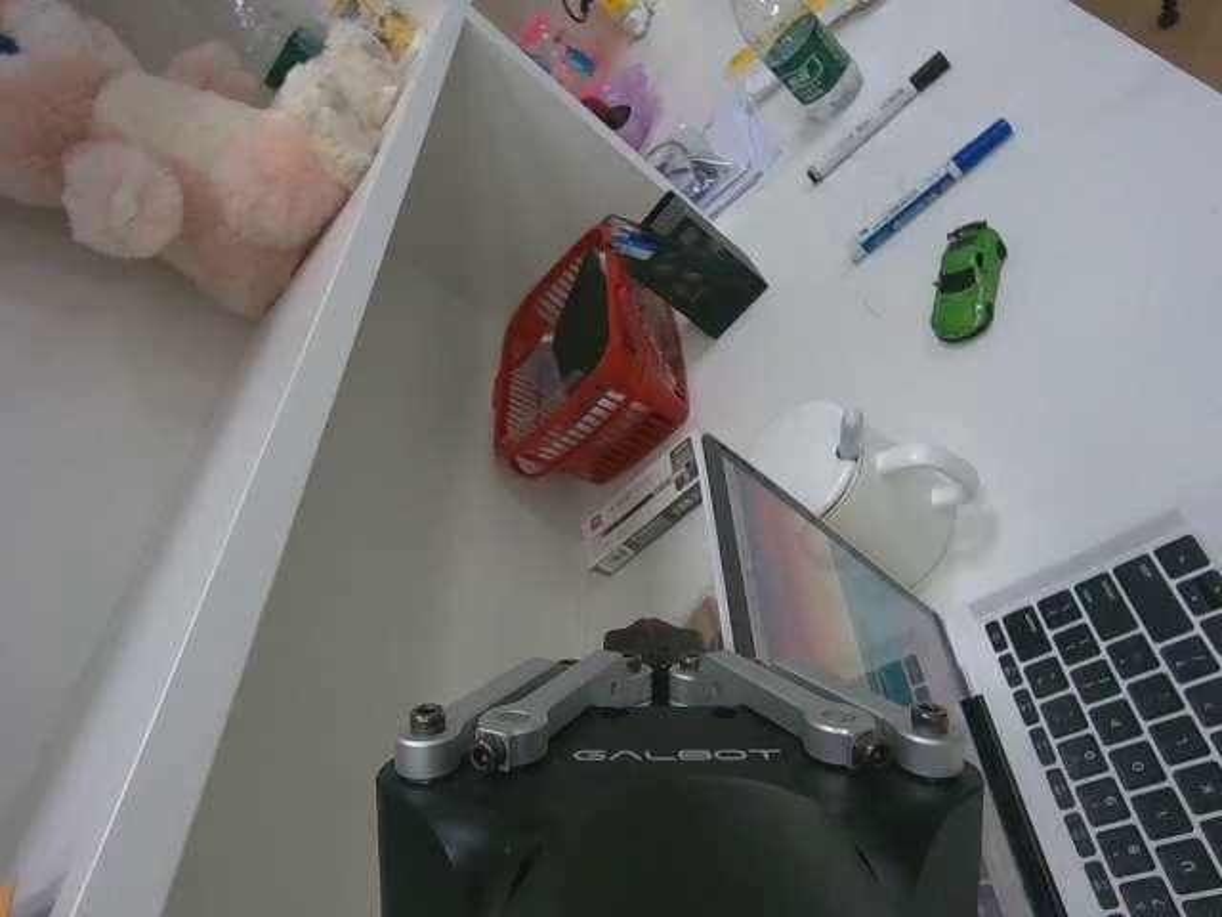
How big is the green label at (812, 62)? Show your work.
True size: about 6.8 cm
Edge pixels: (783, 33), (833, 83)
Size in pixels = sqrt((833 - 783)^2 + (83 - 33)^2) = 71 px
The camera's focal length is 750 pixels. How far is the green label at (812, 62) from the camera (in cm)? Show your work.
Distance from the camera = focal length * true size / size in pixels = 750 * 6.8 / 71 = 71.8 cm
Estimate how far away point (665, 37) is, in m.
1.286
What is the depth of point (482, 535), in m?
0.659
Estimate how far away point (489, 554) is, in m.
0.652
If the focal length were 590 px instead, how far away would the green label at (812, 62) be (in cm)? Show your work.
Distance from the camera = focal length * true size / size in pixels = 590 * 6.8 / 71 = 56.5 cm
